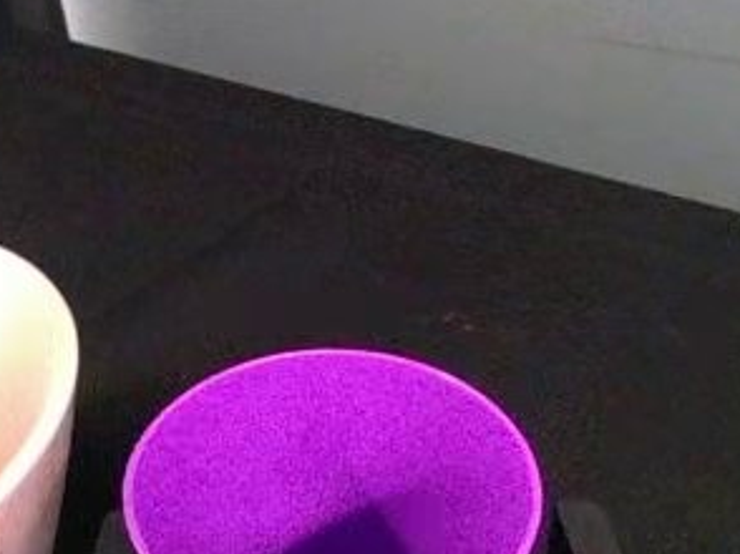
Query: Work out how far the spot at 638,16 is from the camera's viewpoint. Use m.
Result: The camera is 0.686 m from the spot at 638,16.
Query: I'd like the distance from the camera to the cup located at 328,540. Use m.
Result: Estimated at 0.175 m.
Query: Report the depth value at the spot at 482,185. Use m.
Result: 0.411 m, roughly.
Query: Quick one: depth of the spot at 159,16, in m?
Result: The depth is 0.936 m.
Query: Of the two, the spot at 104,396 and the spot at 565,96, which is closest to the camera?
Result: That would be the spot at 104,396.
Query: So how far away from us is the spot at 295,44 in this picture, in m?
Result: Looks like 0.860 m.
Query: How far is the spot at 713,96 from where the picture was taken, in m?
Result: I'd say 0.687 m.
